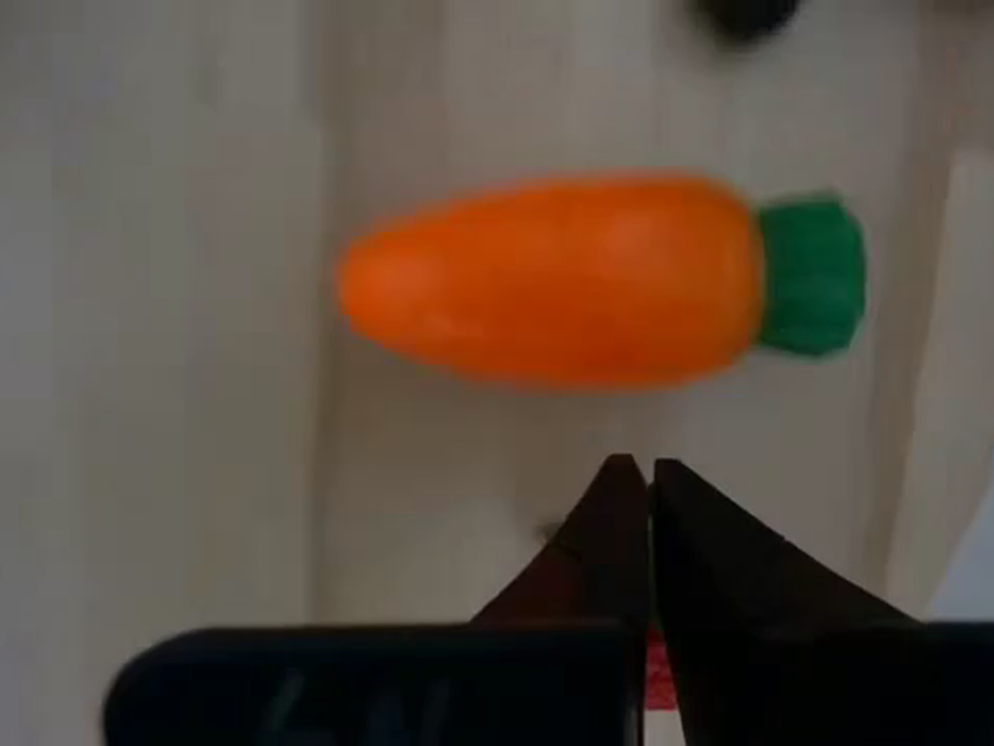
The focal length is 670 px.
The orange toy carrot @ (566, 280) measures 34 millimetres across.
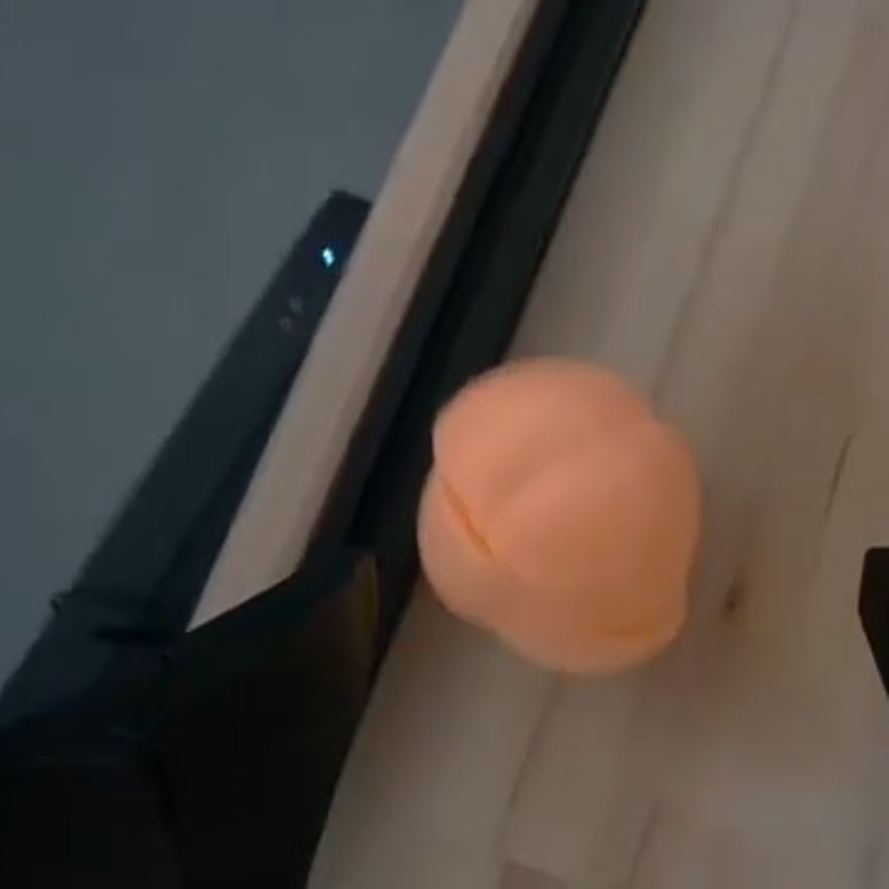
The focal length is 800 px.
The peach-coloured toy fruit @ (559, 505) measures 47 millimetres across.
